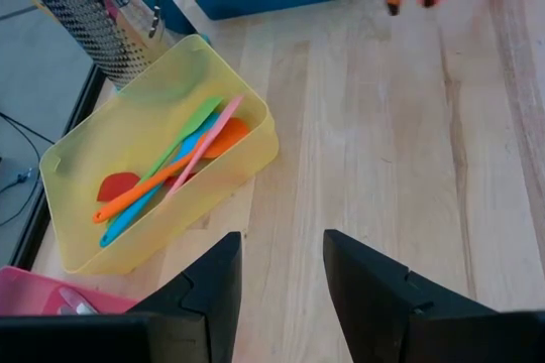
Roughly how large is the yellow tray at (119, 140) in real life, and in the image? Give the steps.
Actual size ≈ 25.6 cm
Opposite edges: (57, 237), (246, 84)
Apparent size = √((246 − 57)² + (237 − 84)²) = 243 px
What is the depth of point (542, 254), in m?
0.235
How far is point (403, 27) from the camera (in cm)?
36.5
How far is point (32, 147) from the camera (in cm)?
201.5
